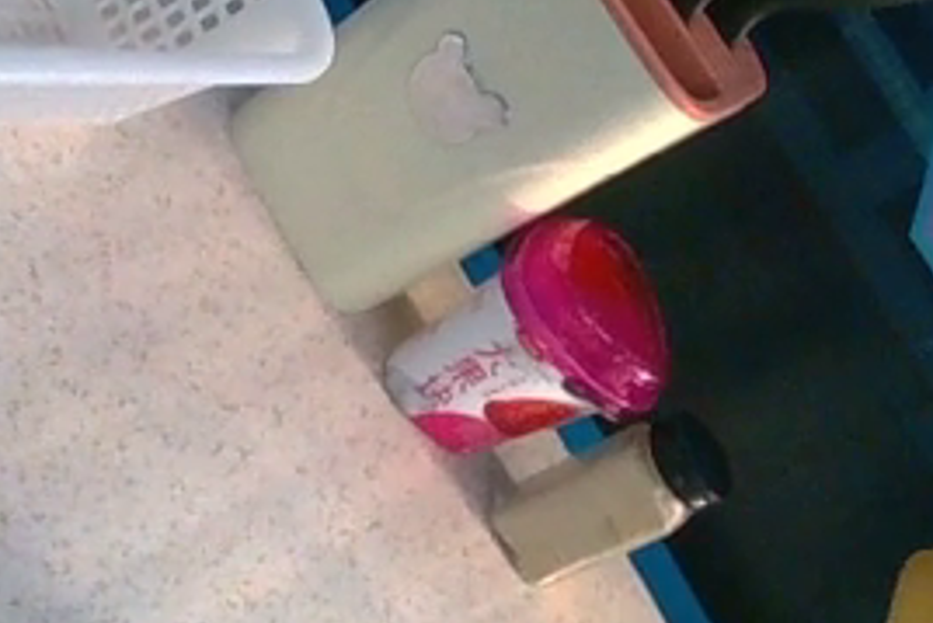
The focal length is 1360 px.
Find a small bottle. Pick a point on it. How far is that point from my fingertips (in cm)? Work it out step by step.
Where the fingertips would meet: pixel (286, 621), depth ≈ 9.3 cm
Small bottle: pixel (610, 502), depth ≈ 60.9 cm
Forward = object depth - fingertip depth = 60.9 - 9.3 = 51.6 cm
Right of the fingertips ≈ 15.3 cm
Down from the fingertips ≈ 13.7 cm
Straight-line distance = sqrt(forward^2 + right^2 + down^2) = sqrt(51.6^2 + 15.3^2 + 13.7^2) = 55.5 cm
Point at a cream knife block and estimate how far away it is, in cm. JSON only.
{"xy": [496, 92], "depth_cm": 57.8}
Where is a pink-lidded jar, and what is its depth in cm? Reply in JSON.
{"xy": [548, 335], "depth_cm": 57.9}
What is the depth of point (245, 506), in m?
0.54
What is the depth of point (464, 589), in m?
0.61
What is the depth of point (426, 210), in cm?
60.8
